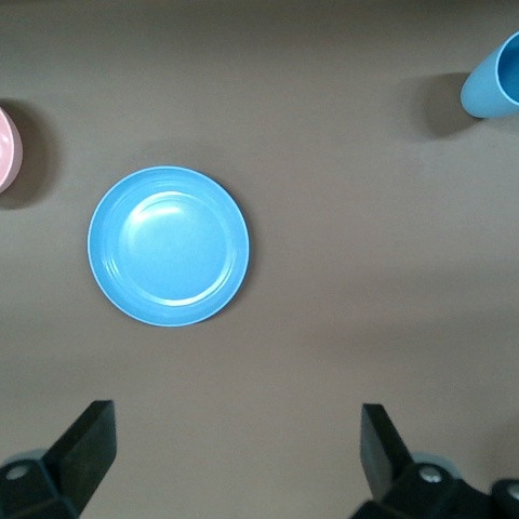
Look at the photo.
1. From fingertips to the blue plate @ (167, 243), what's the distance?
[A] 20 cm
[B] 40 cm
[C] 152 cm
[D] 78 cm
[B]
